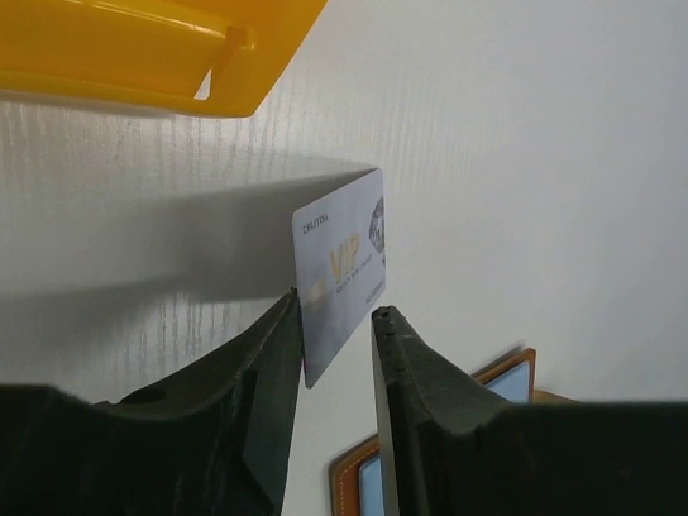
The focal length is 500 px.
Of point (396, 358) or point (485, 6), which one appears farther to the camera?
point (485, 6)

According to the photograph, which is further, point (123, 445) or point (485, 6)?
point (485, 6)

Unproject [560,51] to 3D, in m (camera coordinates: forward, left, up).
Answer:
(0.267, -0.120, 0.114)

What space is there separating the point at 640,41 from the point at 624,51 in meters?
0.024

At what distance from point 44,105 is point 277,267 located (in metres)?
0.087

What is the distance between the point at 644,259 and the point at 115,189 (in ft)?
1.385

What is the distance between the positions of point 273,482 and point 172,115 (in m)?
0.105

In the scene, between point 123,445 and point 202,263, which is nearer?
point 123,445

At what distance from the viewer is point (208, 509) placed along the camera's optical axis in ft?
0.223

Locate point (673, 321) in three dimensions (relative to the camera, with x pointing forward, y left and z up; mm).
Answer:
(503, -344, -67)

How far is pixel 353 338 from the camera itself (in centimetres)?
21.4

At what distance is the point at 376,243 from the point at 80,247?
0.359 ft

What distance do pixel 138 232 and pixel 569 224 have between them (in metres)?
0.266

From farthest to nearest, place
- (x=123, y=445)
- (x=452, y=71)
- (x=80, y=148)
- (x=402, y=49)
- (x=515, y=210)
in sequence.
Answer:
1. (x=515, y=210)
2. (x=452, y=71)
3. (x=402, y=49)
4. (x=80, y=148)
5. (x=123, y=445)

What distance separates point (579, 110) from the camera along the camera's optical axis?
0.965 ft

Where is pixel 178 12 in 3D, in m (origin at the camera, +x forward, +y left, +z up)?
(0.098, 0.033, 0.049)

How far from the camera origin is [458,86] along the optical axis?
0.221m

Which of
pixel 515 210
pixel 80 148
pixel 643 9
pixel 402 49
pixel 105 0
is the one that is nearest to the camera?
pixel 105 0

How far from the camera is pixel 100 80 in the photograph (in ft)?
0.351

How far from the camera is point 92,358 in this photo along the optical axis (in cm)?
14.7

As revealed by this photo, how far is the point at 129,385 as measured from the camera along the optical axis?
15.6 centimetres

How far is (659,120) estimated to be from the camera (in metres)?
0.373

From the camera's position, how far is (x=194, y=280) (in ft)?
0.532
